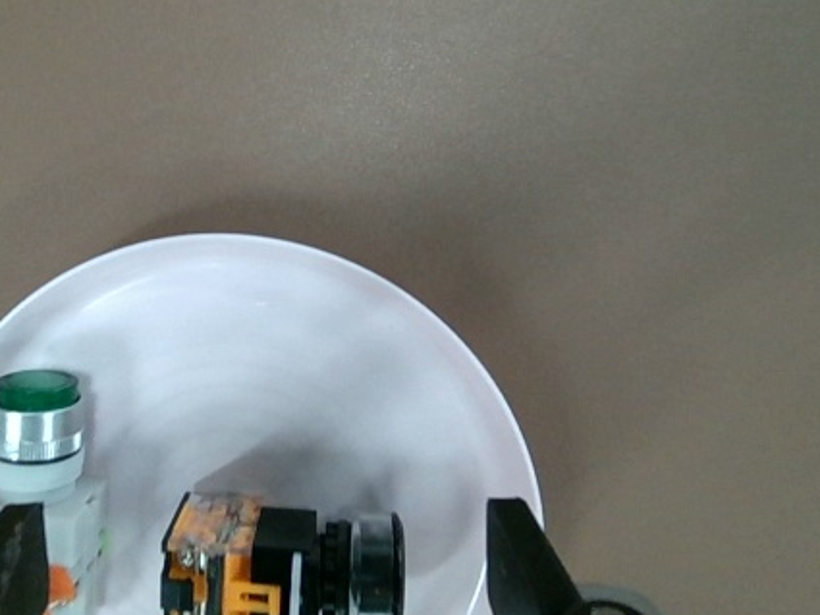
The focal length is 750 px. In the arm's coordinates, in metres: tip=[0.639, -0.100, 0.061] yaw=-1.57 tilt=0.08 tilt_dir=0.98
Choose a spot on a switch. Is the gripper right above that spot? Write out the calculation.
Switch: pixel (273, 571)
Going straight down, the gripper lands at: (293, 419)
Gap right in the picture ≈ -0.003 m
Gap up in the picture ≈ -0.032 m
Picture right, in the arm's axes = (cos(yaw), sin(yaw)) = (cos(-1.57), sin(-1.57)) = (0.001, -1.000)
Picture up, in the arm's axes = (-sin(yaw), cos(yaw)) = (1.000, 0.001)
Move = gap right × picture right + gap up × picture up = -0.003 × (0.001, -1.000) + (-0.032) × (1.000, 0.001) = (-0.032, 0.003) m
Target = tip + move = (0.639, -0.100) + (-0.032, 0.003) = (0.607, -0.097) m
Distance to move = √((-0.032)² + 0.003²) = 0.032 m
Lined up (within 0.02 m)? 0.032 ≥ 0.02, so no
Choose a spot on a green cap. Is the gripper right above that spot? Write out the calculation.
Green cap: pixel (37, 392)
Going straight down, the gripper lands at: (293, 419)
Gap right in the picture ≈ -0.071 m
Gap up in the picture ≈ 0.015 m
Picture right, in the arm's axes = (cos(yaw), sin(yaw)) = (cos(-1.57), sin(-1.57)) = (0.001, -1.000)
Picture up, in the arm's axes = (-sin(yaw), cos(yaw)) = (1.000, 0.001)
Move = gap right × picture right + gap up × picture up = -0.071 × (0.001, -1.000) + 0.015 × (1.000, 0.001) = (0.015, 0.071) m
Target = tip + move = (0.639, -0.100) + (0.015, 0.071) = (0.654, -0.029) m
Distance to move = √(0.015² + 0.071²) = 0.073 m
Lined up (within 0.02 m)? 0.073 ≥ 0.02, so no
